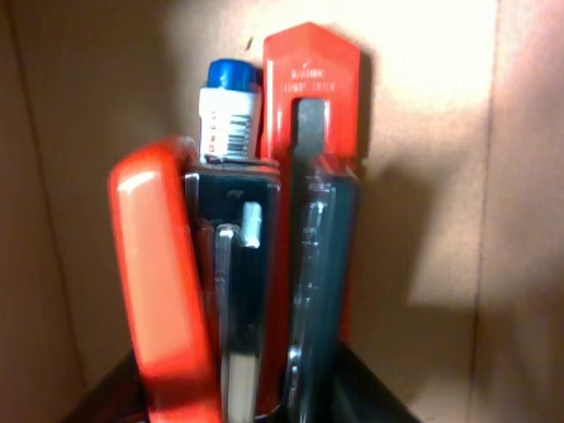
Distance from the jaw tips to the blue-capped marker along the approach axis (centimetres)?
3.6
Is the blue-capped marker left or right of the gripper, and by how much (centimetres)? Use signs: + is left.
0.2
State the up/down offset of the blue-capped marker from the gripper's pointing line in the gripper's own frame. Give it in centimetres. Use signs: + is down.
-5.9
